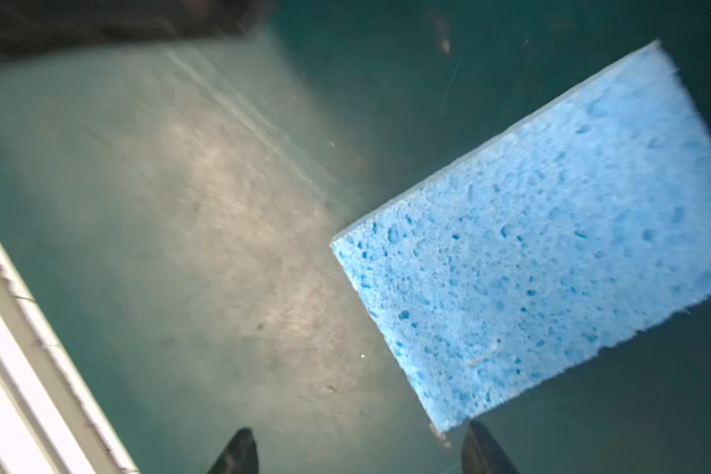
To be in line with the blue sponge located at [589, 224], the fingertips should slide 8.6 centimetres right.
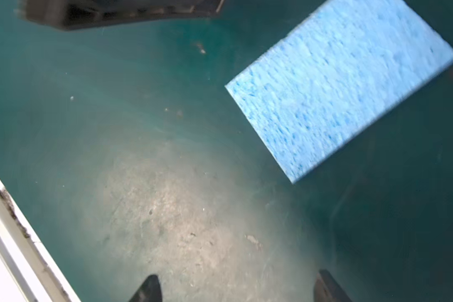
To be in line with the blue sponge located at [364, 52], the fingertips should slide 9.4 centimetres right.
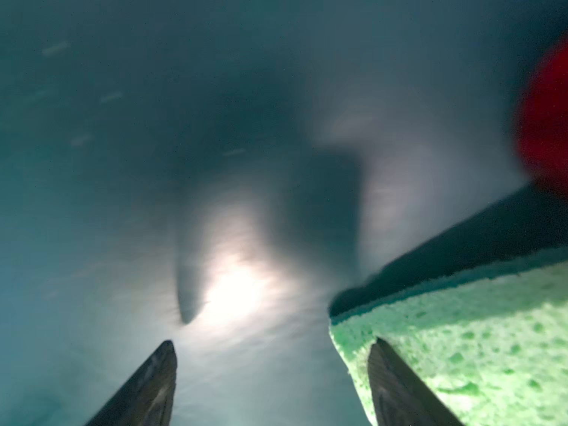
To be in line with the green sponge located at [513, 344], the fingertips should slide 7.2 centimetres right.
